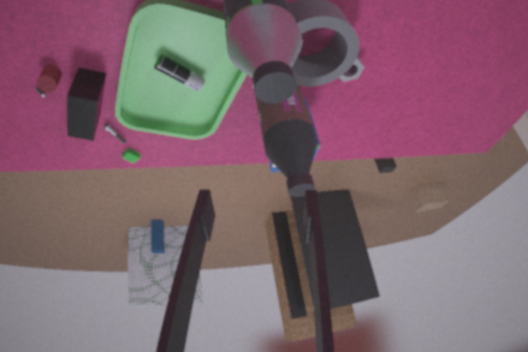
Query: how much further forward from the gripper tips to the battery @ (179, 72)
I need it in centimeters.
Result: 26.0 cm
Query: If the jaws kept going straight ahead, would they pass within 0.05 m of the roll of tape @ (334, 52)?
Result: no
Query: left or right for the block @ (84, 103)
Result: left
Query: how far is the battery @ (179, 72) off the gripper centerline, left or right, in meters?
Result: 0.119 m to the left
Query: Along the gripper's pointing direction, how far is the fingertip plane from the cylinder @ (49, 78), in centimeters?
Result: 21.3 cm
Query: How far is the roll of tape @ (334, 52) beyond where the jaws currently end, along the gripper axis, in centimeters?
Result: 29.3 cm
